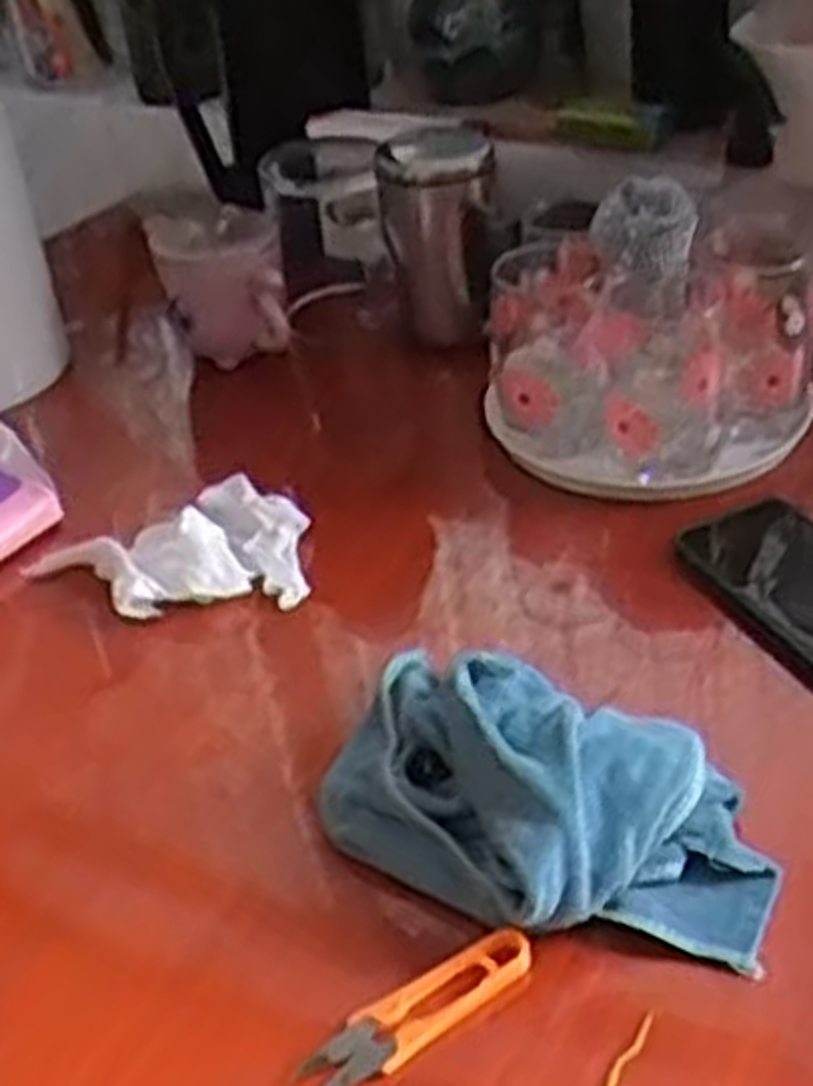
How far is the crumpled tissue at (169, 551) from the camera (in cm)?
71.5
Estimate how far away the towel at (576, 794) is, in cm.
54.6
